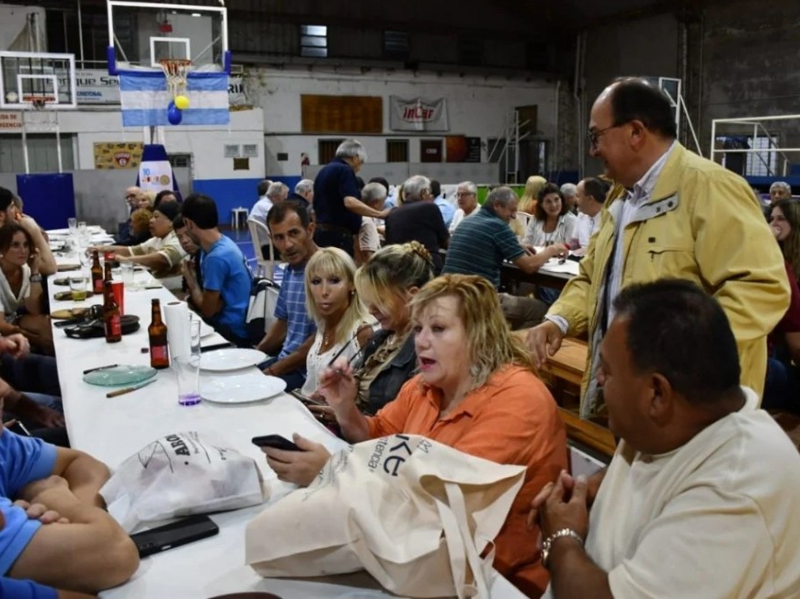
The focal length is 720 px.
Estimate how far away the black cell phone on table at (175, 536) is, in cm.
149.5
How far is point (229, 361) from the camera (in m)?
2.797
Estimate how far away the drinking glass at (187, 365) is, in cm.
236.1
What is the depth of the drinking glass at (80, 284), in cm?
475.2
